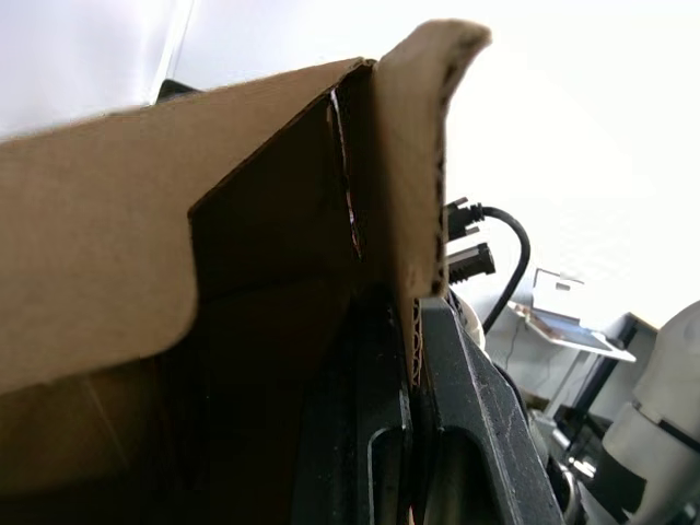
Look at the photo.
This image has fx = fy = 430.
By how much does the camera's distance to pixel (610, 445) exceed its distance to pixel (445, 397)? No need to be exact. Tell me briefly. Looks like 248 mm.
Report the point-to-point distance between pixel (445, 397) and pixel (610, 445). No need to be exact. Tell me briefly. About 324 mm apart.
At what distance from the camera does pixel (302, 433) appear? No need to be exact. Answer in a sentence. The depth is 62 mm.
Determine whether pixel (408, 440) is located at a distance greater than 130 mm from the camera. No.
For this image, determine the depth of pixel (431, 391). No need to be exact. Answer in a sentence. It's 65 mm away.
